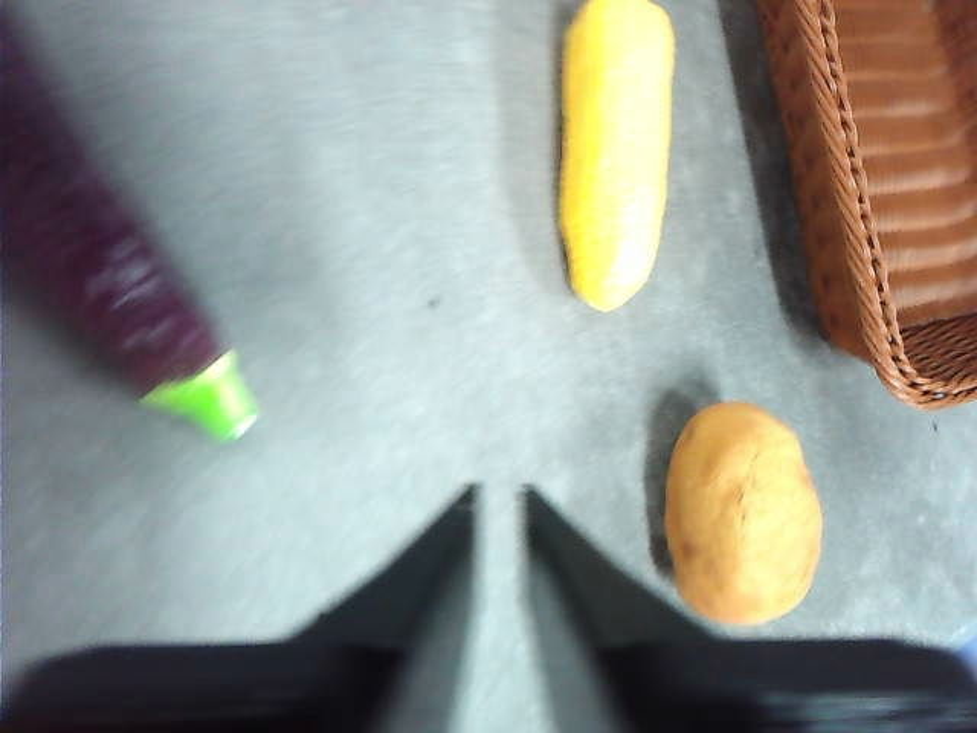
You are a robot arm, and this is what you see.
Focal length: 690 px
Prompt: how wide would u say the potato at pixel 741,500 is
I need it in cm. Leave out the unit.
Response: 6.1

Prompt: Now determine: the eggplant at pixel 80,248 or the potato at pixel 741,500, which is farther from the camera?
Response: potato

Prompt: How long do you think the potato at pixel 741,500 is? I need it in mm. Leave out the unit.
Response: 89

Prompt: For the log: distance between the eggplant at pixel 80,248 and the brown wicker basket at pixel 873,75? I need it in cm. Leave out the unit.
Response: 40.4

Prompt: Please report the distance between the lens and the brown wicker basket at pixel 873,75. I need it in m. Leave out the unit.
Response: 0.391

